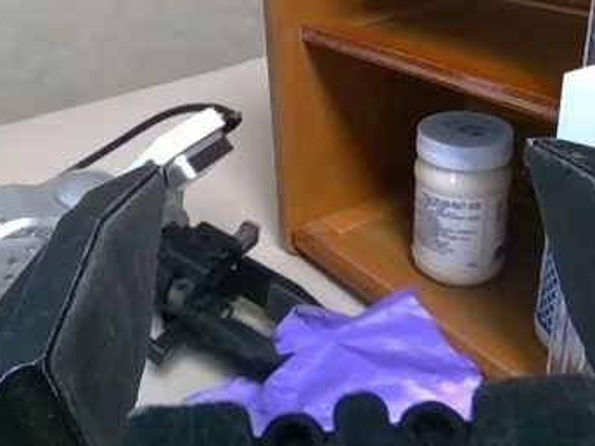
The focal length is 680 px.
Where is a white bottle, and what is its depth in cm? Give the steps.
Location: (464, 149)
Opposite edges: (458, 284), (466, 113)
Size in the image = √((466 - 458)² + (284 - 113)²) = 171 px
Physical size ≈ 10.7 cm
Depth = focal length · physical size / size in the image = 680 · 10.7 / 171 = 42.5 cm
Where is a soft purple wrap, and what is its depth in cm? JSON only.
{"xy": [391, 353], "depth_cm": 28.8}
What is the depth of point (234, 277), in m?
0.42
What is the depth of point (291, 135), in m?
0.46
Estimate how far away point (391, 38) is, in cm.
39.9
